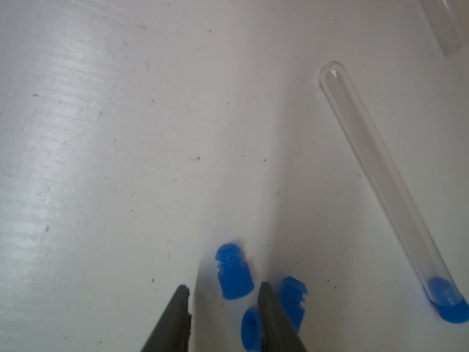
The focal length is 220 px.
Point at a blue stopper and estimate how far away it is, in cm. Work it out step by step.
Pixel: (234, 274)
Opposite edges: (218, 274), (248, 267)
Apparent span = sqrt((248 - 218)^2 + (274 - 267)^2) = 31 px
Actual span ≈ 1.5 cm
Distance = focal length * actual span / apparent span = 220 * 1.5 / 31 = 10.6 cm
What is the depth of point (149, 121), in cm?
11.0
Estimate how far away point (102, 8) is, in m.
0.106
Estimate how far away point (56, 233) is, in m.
0.100
